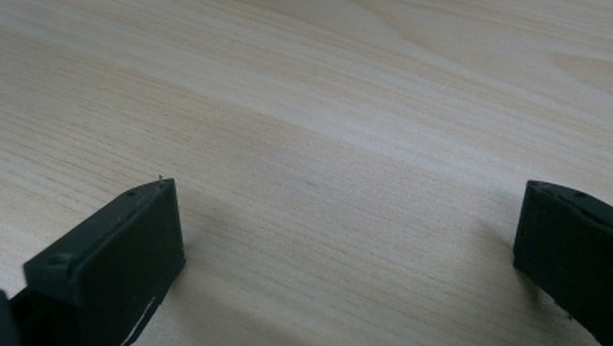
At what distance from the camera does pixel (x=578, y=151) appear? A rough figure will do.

11 cm

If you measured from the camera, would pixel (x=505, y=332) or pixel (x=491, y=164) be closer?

pixel (x=505, y=332)

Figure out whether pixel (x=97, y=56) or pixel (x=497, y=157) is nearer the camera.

pixel (x=497, y=157)

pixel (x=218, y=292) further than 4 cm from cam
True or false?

true

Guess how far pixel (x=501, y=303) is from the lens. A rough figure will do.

9 cm

